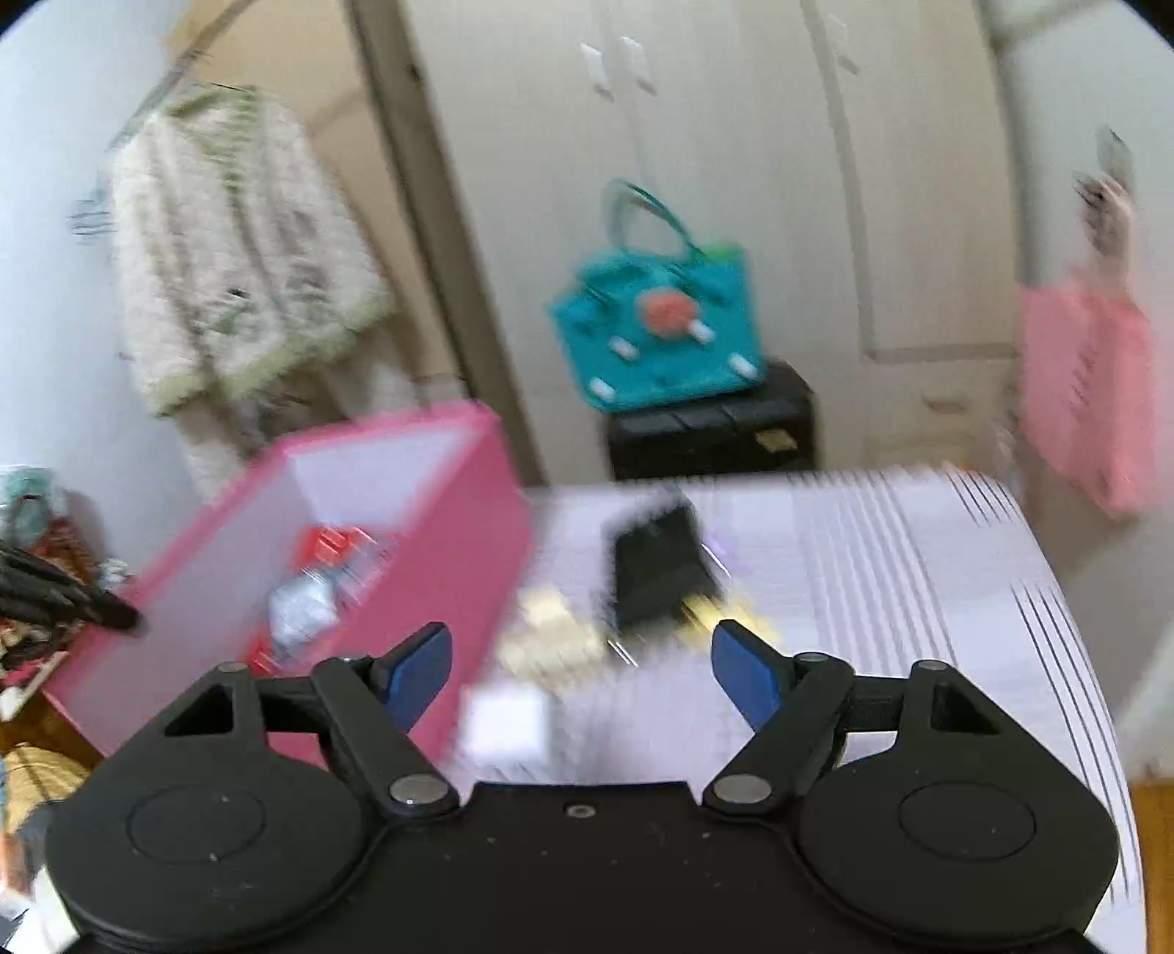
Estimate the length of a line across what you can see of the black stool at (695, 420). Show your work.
True size ≈ 34.2 cm
Edges: (603, 425), (817, 414)
Size in pixels = sqrt((817 - 603)^2 + (425 - 414)^2) = 214 px
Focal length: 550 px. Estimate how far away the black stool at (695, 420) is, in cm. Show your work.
Distance = focal length * true size / size in pixels = 550 * 34.2 / 214 = 87.9 cm
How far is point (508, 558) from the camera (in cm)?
35.9
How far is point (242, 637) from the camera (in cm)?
34.8
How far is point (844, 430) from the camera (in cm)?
99.8
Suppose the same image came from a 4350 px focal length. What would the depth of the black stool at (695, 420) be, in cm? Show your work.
Distance = focal length * true size / size in pixels = 4350 * 34.2 / 214 = 695.2 cm
